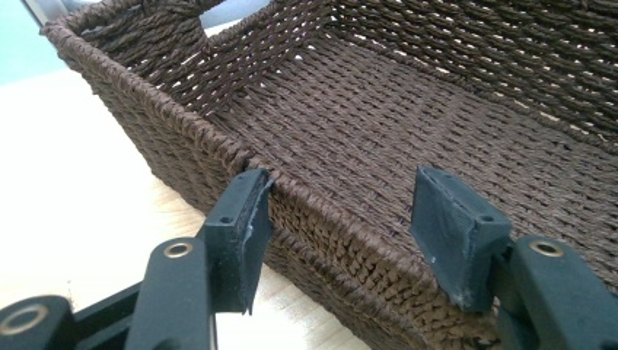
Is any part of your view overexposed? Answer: Yes, the pale surface on the left is washed out to almost pure white.
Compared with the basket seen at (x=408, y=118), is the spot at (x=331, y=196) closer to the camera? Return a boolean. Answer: True
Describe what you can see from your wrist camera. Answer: A dark brown woven basket fills most of the view, and it looks empty in the part that can be seen. Two dark gripper fingers are positioned on either side of its near rim. The basket sits on a pale, brightly lit surface with a faint wood-like grain.
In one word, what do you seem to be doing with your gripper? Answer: Grasping
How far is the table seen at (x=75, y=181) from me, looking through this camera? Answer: About 251 mm.
